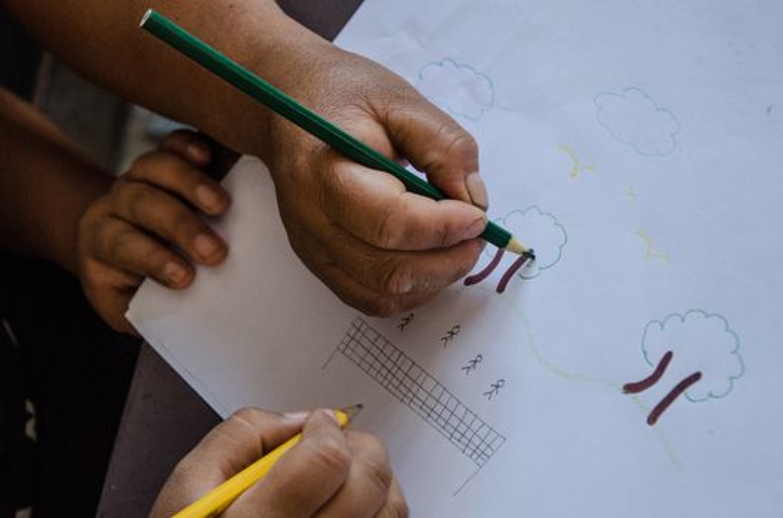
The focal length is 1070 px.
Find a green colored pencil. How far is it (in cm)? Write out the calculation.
Location: (304, 116)
Edge pixels: (144, 18), (529, 252)
Size in the image = sqrt((529 - 144)**2 + (252 - 18)**2) = 451 px
Real size ~ 16.8 cm
Depth = focal length * real size / size in the image = 1070 * 16.8 / 451 = 39.9 cm
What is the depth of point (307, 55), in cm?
46.4
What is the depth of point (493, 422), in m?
0.447
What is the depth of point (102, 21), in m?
0.504
